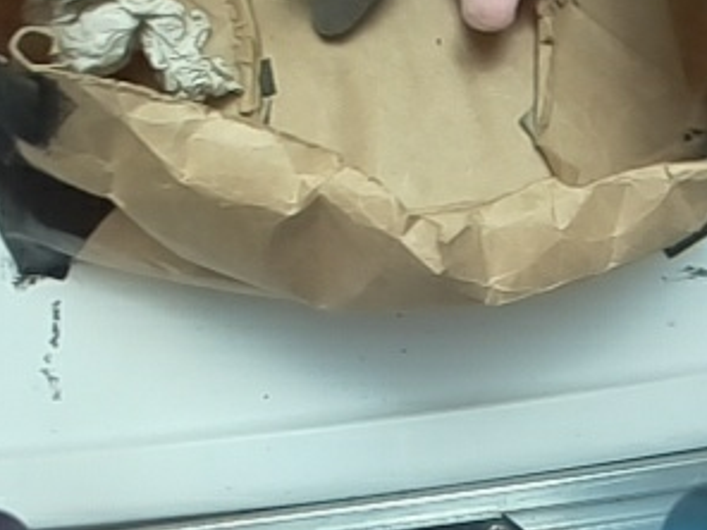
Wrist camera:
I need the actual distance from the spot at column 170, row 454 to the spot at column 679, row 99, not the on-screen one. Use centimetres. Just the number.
22.8

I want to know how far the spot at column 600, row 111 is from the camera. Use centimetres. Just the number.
29.6

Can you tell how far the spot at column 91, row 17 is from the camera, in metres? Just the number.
0.257

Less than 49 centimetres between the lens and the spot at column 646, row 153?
yes

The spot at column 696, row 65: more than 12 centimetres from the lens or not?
yes

